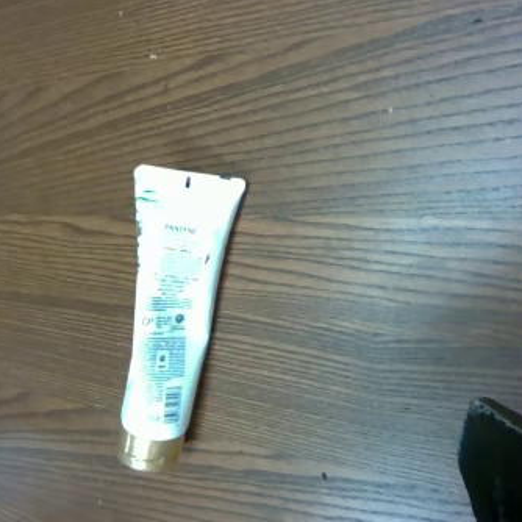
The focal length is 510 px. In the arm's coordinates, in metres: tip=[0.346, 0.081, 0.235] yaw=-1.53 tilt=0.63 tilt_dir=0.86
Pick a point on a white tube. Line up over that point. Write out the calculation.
White tube: at (188, 202)
Going straight down, the gripper lands at: (401, 291)
Gap right in the image: about -0.138 m
Gap up in the image: about 0.057 m
Image right, in the arm's axes = (cos(yaw), sin(yaw)) = (cos(-1.53), sin(-1.53)) = (0.041, -0.999)
Image up, in the arm's axes = (-sin(yaw), cos(yaw)) = (0.999, 0.041)
Move = gap right * image right + gap up * image up = -0.138 * (0.041, -0.999) + 0.057 * (0.999, 0.041) = (0.051, 0.140) m
Target = tip + move = (0.346, 0.081) + (0.051, 0.140) = (0.397, 0.221) m
Length of the move = sqrt(0.051^2 + 0.140^2) = 0.149 m
Already lined up (within 0.02 m)? 0.149 >= 0.02, so no
